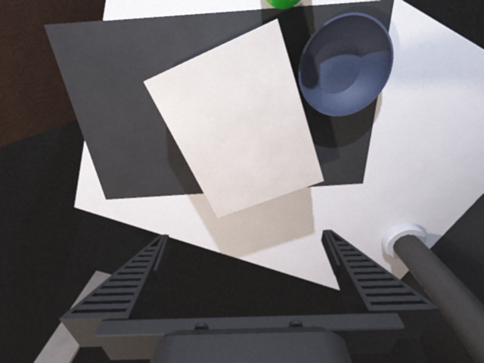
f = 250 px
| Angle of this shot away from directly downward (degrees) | 26° |
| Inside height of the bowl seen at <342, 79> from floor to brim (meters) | 0.038m |
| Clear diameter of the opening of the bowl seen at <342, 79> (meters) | 0.135m |
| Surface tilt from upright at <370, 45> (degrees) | 45° |
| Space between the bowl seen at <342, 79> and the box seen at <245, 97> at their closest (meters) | 0.014m |
